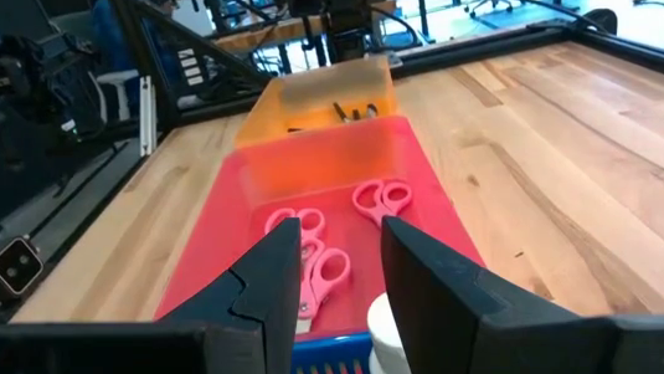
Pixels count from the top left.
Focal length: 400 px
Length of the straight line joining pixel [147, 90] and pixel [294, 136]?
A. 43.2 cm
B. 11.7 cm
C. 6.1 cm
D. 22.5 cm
A

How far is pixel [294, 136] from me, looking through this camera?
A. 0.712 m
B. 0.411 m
B

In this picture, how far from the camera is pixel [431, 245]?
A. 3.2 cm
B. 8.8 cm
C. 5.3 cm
B

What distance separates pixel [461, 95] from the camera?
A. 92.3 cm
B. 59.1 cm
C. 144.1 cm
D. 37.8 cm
B

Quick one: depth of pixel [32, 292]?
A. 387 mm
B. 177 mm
A

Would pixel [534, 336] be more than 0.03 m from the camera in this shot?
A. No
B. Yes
B

